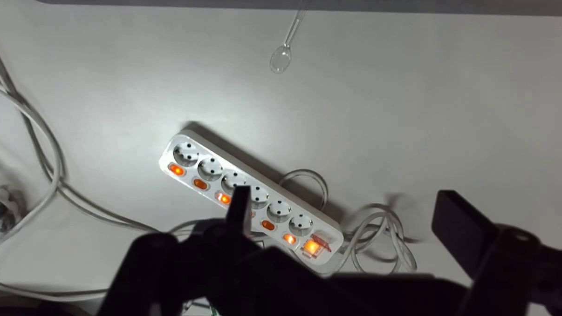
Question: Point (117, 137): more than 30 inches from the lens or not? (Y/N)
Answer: N

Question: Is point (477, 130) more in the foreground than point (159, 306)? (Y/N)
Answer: N

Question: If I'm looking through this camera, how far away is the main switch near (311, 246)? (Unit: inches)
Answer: It's 21.8 inches away.

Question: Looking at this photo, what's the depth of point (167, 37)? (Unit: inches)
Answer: 19.4 inches.

